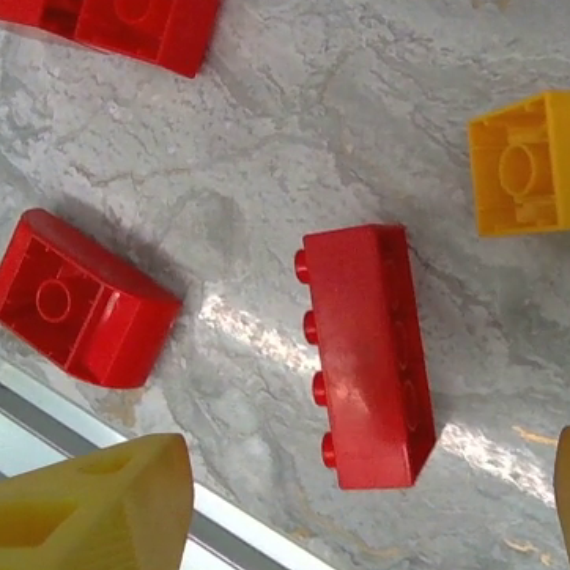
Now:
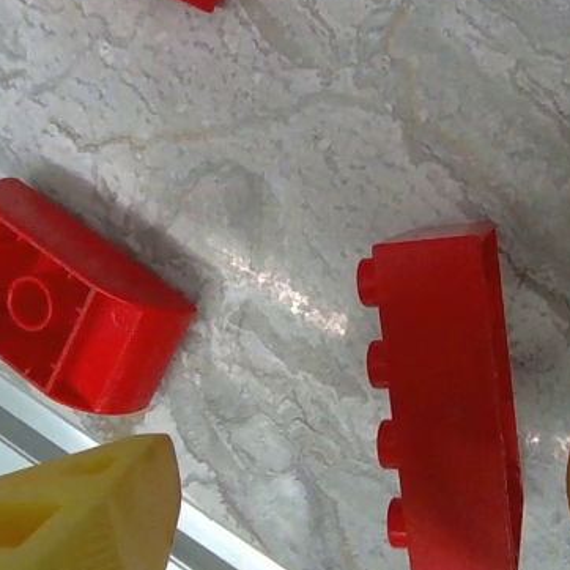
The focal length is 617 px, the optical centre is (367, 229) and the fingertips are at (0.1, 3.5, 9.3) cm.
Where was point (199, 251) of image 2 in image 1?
[184, 259]
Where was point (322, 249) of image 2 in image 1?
[278, 253]
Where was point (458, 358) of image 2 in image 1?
[365, 315]
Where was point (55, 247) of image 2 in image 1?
[75, 256]
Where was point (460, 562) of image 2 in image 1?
[372, 470]
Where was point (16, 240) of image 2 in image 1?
[45, 251]
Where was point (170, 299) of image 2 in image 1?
[163, 296]
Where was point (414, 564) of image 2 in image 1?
[340, 476]
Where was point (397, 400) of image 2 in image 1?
[325, 354]
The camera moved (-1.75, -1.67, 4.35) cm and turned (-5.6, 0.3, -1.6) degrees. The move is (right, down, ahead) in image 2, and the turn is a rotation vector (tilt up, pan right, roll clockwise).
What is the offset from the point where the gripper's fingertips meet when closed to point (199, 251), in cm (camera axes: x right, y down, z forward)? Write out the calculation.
Same point in image 1: (184, 259)
Lens distortion: small
Corrected for the turn = (184, 259) rotated by (5.6, -0.3, 1.6) degrees = (180, 193)
Parallax in y = 193 - 251 = -58 px
Pixels from centre = 193 - 229 = -36 px
Depth = (focal length * move down - pixels from centre * move ahead) / parallax = (617 * (-1.67) - (-36) * 4.35) / (-58) = (-1030.39 - (-156.6)) / (-58) = -873.79 / (-58) = 15.1 cm
Right of the camera = (x - centre x) * depth / focal length = (199 - 367) * 15.1 / 617 = -4.1 cm
Down from the camera = (y - centre y) * depth / focal length = (251 - 229) * 15.1 / 617 = 0.5 cm
Offset = (right, down, depth) - fingertips = (-4.1, 0.5, 15.1) - (0.1, 3.5, 9.3) = (-4.2, -3.0, 5.8) cm
If I closed now, would that point be between the fingertips? no
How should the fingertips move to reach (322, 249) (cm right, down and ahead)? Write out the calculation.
Same point in image 1: (278, 253)
Lens distortion: small
Corrected for the turn = (278, 253) rotated by (5.6, -0.3, 1.6) degrees = (275, 190)
Parallax in y = 190 - 249 = -59 px
Pixels from centre = 190 - 229 = -39 px
Depth = (focal length * move down - pixels from centre * move ahead) / parallax = (617 * (-1.67) - (-39) * 4.35) / (-59) = (-1030.39 - (-169.65)) / (-59) = -860.74 / (-59) = 14.6 cm
Right of the camera = (x - centre x) * depth / focal length = (322 - 367) * 14.6 / 617 = -1.1 cm
Down from the camera = (y - centre y) * depth / focal length = (249 - 229) * 14.6 / 617 = 0.5 cm
Offset = (right, down, depth) - fingertips = (-1.1, 0.5, 14.6) - (0.1, 3.5, 9.3) = (-1.2, -3.0, 5.3) cm
If I closed now, would that point be between the fingertips? no
